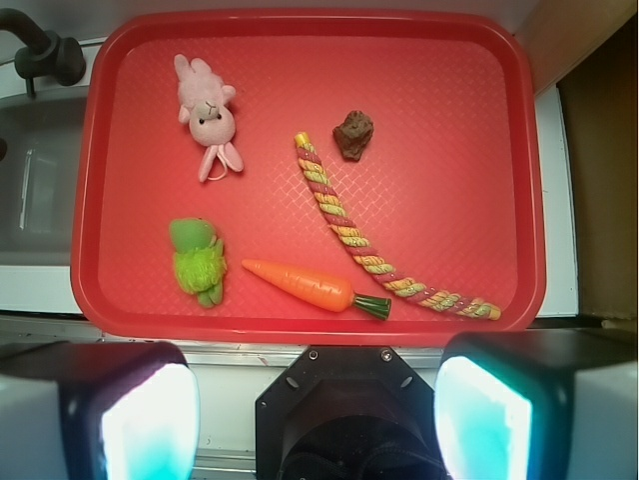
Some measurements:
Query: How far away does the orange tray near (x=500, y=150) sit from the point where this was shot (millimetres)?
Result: about 301 mm
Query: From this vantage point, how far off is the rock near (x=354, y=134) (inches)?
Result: about 11.3 in
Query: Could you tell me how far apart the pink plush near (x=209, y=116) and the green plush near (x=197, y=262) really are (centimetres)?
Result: about 12.8 cm
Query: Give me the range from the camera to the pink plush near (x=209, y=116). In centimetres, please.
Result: about 28.6 cm
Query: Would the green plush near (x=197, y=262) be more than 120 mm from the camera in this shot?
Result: yep
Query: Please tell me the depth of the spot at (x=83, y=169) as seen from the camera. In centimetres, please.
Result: about 30.5 cm
